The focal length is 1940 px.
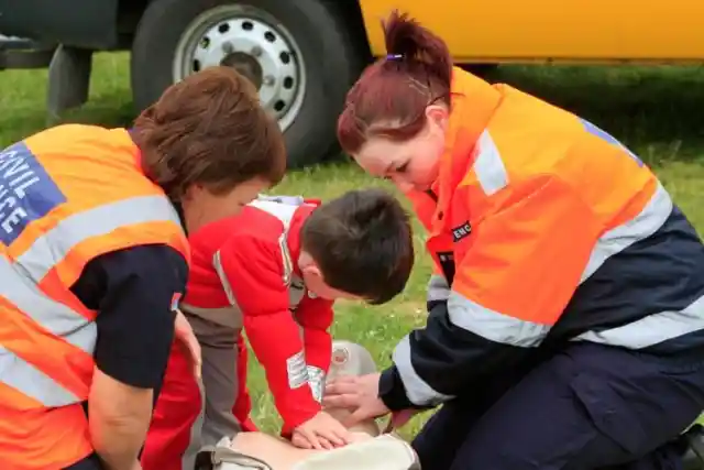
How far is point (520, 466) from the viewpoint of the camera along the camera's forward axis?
4292 mm

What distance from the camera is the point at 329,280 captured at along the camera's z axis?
14.9ft

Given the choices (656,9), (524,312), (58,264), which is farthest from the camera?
(656,9)

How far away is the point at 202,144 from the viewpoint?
3.63 metres

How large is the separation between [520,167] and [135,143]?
2.70 ft

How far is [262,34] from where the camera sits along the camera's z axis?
9481mm

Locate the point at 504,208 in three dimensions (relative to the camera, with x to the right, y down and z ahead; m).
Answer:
(0.32, -0.06, 4.05)

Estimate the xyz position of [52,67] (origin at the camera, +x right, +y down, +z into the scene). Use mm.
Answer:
(-1743, -972, 11263)

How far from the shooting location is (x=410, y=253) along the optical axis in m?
4.63

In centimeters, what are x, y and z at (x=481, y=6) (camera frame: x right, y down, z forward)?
(60, -106, 896)

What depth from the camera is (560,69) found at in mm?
14151

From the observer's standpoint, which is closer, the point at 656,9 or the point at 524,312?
the point at 524,312

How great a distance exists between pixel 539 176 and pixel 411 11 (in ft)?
16.7

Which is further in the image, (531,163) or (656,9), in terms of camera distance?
(656,9)

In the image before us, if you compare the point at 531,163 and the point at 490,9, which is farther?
the point at 490,9

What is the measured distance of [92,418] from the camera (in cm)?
373

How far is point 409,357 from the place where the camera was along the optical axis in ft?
14.7

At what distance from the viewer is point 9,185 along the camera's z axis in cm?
358

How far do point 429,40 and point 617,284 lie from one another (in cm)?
68

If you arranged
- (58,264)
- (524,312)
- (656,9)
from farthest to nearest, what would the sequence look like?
1. (656,9)
2. (524,312)
3. (58,264)

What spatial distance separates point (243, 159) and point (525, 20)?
17.8 feet

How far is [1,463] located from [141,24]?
241 inches

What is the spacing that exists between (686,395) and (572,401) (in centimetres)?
26
